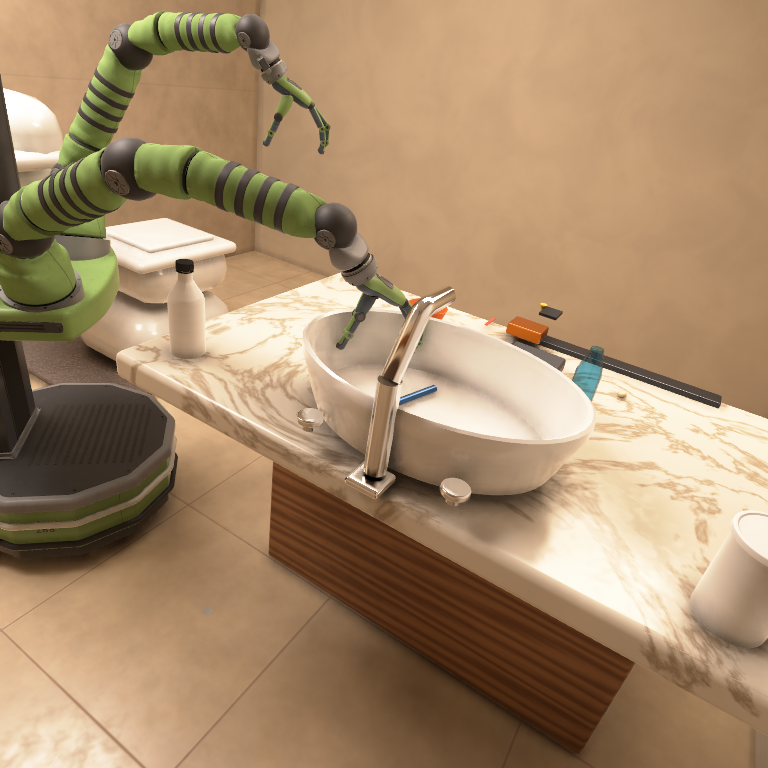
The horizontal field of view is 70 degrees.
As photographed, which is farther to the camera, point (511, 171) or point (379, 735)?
point (511, 171)

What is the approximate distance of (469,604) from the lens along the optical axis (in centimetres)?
133.7

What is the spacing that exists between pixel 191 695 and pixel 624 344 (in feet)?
8.784

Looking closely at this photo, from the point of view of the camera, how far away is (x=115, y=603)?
1514 mm

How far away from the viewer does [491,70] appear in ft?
9.517

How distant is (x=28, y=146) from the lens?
171.0 centimetres

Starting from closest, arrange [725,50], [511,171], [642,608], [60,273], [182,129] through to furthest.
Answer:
[642,608], [60,273], [725,50], [511,171], [182,129]

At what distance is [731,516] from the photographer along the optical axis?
2.951 feet

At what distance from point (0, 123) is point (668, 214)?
2720mm

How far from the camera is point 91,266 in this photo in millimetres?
1507

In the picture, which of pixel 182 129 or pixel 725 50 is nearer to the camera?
pixel 725 50

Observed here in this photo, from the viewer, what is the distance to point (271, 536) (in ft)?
5.498

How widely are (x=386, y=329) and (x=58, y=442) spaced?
116.9cm

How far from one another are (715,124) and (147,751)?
311.2 centimetres

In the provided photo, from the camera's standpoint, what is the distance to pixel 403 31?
10.054 ft

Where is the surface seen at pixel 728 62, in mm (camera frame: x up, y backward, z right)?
(1398, -2391, 1498)

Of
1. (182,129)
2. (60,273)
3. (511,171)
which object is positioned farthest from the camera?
(182,129)

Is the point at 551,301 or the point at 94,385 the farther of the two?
the point at 551,301

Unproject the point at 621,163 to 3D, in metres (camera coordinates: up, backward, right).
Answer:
(1.100, -2.744, 1.185)

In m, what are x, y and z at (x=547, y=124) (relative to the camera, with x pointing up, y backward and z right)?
(1.347, -2.855, 0.848)

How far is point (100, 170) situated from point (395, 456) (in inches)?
27.51

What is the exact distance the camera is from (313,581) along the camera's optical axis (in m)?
1.646

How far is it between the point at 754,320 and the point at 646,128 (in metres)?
1.070
